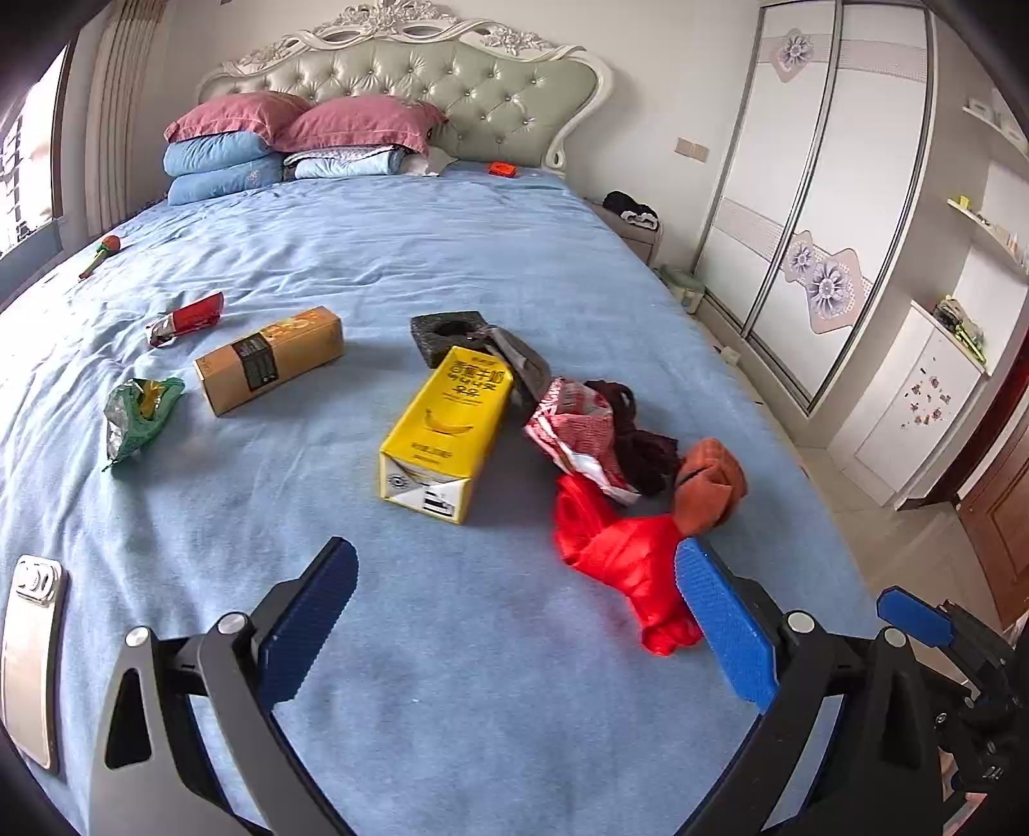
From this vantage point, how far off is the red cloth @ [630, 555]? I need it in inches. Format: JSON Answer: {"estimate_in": 6.5}
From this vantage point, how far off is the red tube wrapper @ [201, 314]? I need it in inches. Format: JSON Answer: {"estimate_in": 12.2}
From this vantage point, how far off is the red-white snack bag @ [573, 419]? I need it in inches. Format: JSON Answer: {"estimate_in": 8.4}
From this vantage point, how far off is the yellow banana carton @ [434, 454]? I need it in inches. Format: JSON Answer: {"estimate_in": 7.5}
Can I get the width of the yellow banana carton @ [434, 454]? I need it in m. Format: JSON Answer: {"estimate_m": 0.051}
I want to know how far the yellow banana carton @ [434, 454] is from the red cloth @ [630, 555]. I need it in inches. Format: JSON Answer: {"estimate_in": 4.1}
